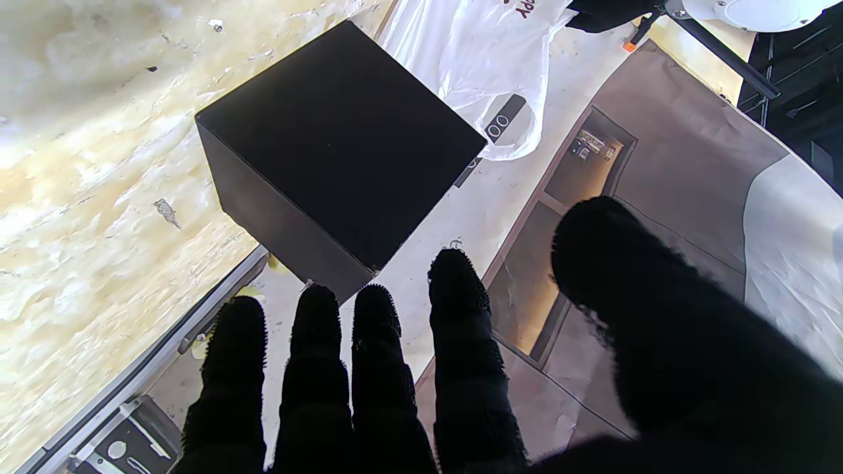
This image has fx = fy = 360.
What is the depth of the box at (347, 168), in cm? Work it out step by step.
Physical span ≈ 14.4 cm
Edges: (247, 81), (416, 229)
Apparent span = sqrt((416 - 247)^2 + (229 - 81)^2) = 225 px
Distance = focal length * physical span / apparent span = 360 * 14.4 / 225 = 23.0 cm
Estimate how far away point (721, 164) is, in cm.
98.6
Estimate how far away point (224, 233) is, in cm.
39.3
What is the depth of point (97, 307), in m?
0.29
